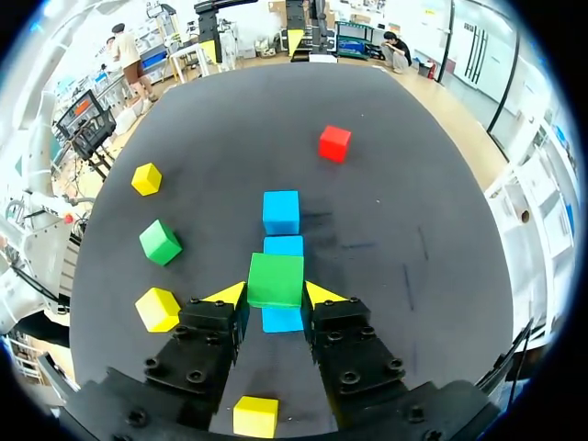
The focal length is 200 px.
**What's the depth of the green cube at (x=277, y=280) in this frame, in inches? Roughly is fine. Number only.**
4

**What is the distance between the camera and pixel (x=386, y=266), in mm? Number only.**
157

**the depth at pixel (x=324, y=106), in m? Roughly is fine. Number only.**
0.29

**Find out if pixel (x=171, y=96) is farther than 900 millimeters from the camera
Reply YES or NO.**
NO

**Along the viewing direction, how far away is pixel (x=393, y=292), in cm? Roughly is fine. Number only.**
14

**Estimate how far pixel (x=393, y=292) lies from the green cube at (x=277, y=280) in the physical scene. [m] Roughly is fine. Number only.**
0.12

